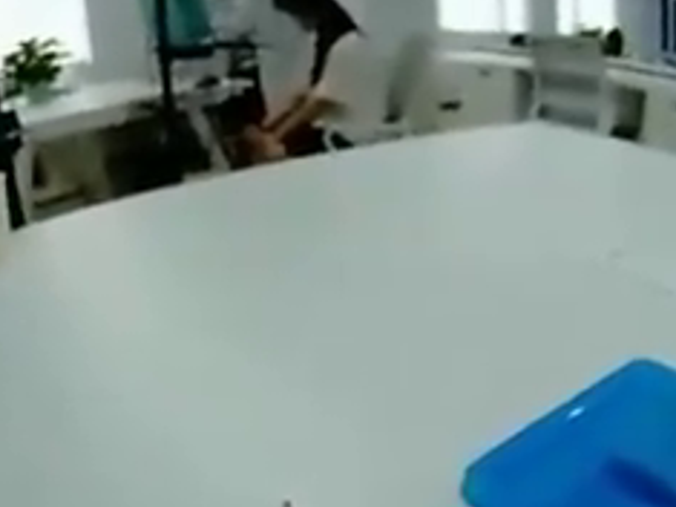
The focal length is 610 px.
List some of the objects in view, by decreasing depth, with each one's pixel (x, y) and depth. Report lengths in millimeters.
white desk: [473, 84], 3032 mm
green potted plant: [33, 67], 2721 mm
white office chair: [568, 90], 2520 mm
white desk: [90, 108], 1953 mm

